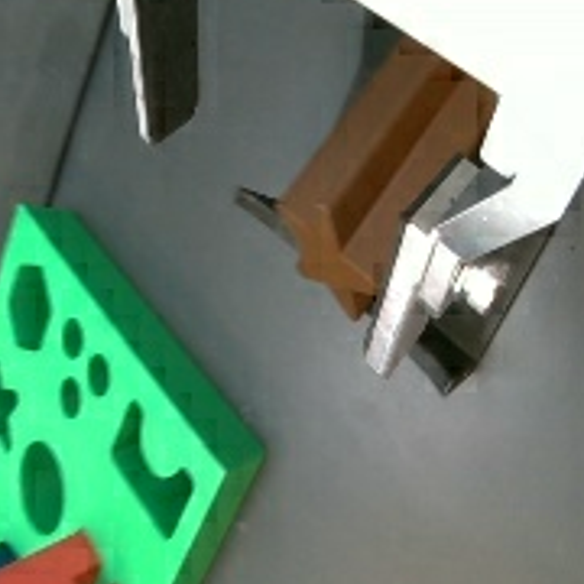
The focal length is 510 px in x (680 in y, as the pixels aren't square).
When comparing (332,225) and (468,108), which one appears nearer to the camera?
(332,225)

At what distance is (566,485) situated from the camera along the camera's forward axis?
257 mm

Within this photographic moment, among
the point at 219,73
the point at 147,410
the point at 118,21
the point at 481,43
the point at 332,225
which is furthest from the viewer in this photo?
the point at 118,21

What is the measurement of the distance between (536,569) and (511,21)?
0.25 meters

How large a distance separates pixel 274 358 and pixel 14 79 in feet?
0.87

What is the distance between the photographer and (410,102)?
0.743 feet

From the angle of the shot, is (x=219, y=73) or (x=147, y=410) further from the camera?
(x=219, y=73)

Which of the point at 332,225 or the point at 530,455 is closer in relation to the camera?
the point at 332,225

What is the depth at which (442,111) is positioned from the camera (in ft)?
0.77

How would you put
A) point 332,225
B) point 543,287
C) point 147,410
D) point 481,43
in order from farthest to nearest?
1. point 147,410
2. point 543,287
3. point 332,225
4. point 481,43

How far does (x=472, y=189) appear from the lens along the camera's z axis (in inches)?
4.11

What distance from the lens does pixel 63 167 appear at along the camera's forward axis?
416 mm

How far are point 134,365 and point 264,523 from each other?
4.53 inches

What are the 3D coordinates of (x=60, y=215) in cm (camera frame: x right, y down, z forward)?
(-18.7, -4.6, 39.2)

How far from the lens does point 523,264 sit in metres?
0.26

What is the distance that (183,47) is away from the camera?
15.2 centimetres

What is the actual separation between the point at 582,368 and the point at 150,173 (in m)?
0.29

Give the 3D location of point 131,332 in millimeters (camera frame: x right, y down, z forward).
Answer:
(-108, 20, 331)

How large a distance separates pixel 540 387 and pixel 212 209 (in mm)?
212

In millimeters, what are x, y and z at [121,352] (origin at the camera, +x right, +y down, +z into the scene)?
(-111, 29, 320)

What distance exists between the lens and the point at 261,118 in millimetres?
333

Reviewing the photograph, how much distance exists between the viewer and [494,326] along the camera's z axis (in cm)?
26.6

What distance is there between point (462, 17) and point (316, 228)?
0.13 meters
